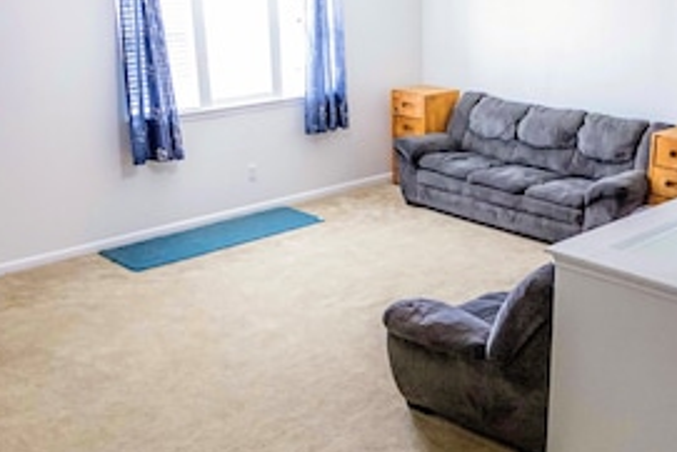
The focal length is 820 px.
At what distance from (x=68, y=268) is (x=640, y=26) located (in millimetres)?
4463

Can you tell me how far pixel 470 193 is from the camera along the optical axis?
6.45m

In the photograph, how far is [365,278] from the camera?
215 inches

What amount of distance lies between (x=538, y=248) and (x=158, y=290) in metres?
2.63

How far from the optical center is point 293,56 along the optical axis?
6994mm

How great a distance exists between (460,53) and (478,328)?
4630 millimetres

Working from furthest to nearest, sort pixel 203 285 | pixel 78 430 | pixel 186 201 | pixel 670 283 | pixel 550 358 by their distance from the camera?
pixel 186 201, pixel 203 285, pixel 78 430, pixel 550 358, pixel 670 283

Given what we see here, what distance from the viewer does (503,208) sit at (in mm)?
6210

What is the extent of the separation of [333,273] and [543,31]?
2874 mm

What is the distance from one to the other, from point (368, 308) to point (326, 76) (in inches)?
106

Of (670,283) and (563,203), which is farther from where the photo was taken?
(563,203)

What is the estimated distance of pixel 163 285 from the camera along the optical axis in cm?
549

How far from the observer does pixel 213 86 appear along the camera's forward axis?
6.62 m

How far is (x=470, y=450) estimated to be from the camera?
3422 mm

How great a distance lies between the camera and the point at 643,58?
6063mm

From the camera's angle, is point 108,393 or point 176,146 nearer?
point 108,393

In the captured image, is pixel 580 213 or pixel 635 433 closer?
pixel 635 433

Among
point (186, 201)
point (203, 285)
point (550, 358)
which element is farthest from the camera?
point (186, 201)

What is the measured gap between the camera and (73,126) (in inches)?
233

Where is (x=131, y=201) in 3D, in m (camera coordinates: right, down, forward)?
(-1.45, -0.16, 6.31)

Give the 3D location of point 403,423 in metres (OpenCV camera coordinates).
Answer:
(0.30, 0.90, 3.67)

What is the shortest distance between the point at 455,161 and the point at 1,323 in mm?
3520

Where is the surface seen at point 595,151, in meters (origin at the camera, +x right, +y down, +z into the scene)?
(1.98, -0.58, 6.09)
